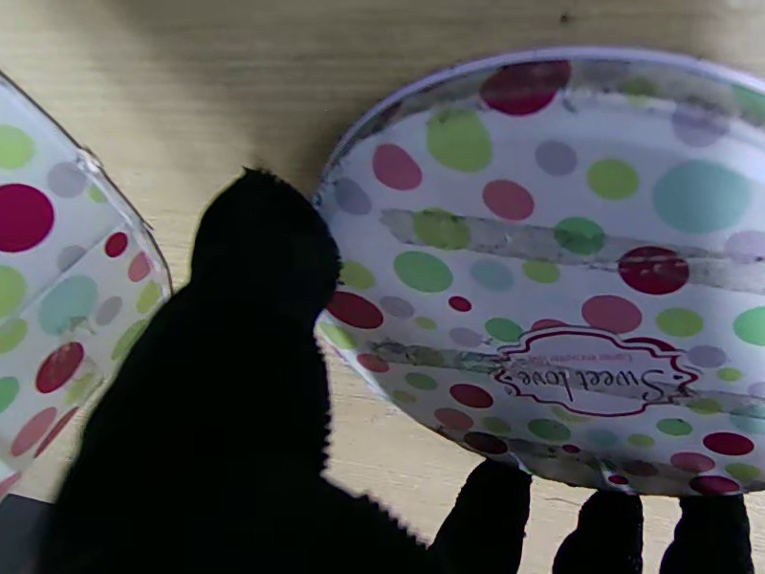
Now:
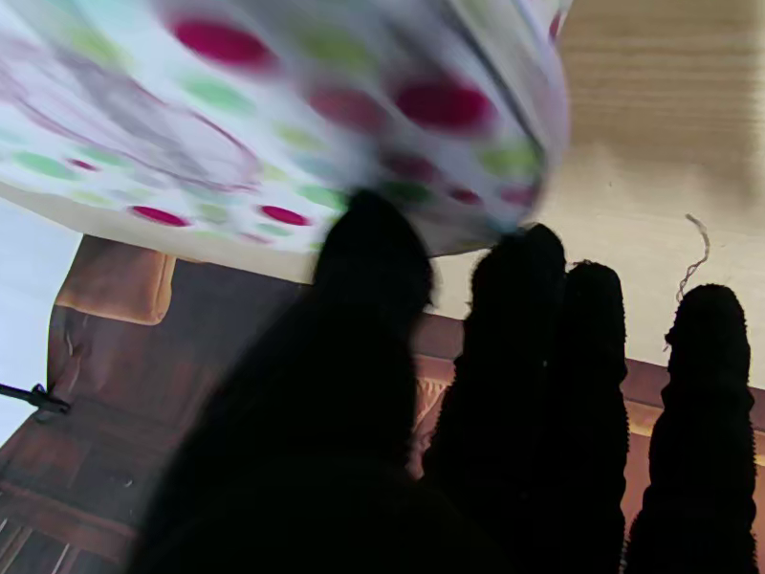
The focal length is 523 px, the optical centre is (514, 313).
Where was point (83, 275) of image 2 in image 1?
out of view
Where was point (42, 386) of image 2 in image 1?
out of view
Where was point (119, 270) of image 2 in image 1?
out of view
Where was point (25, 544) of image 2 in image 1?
out of view
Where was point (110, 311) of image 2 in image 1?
out of view
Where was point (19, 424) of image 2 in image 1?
out of view
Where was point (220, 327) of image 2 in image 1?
out of view
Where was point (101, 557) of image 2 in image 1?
out of view
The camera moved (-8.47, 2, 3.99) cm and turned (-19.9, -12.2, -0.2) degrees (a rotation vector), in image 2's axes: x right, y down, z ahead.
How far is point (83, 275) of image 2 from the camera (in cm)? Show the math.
Match in image 1: out of view, so can't triangulate
Depth by eye ≈ 82.0 cm
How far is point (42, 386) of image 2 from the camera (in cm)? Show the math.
Match in image 1: out of view, so can't triangulate
Depth by eye ≈ 75.3 cm
